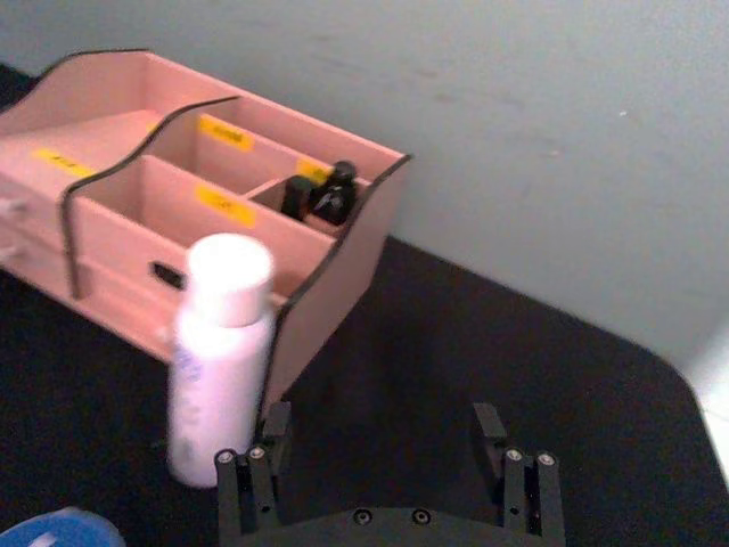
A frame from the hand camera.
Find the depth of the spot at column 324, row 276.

0.275 metres or so.

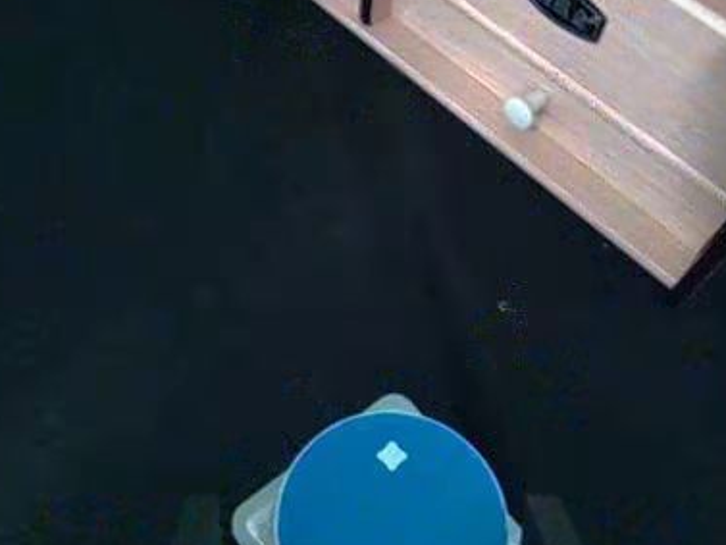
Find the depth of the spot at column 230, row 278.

0.263 metres or so.

